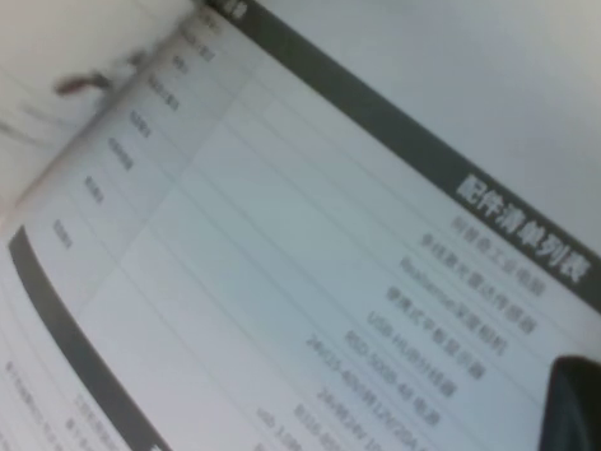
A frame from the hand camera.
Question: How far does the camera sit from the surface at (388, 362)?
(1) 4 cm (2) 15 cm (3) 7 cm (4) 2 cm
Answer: 2

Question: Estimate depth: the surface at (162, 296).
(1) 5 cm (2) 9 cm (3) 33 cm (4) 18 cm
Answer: 4

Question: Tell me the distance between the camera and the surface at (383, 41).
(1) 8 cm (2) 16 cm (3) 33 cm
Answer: 2

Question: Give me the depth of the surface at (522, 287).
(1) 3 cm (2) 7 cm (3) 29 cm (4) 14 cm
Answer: 4

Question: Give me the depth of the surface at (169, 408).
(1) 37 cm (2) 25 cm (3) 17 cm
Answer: 3

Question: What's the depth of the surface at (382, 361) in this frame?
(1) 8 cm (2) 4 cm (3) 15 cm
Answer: 3

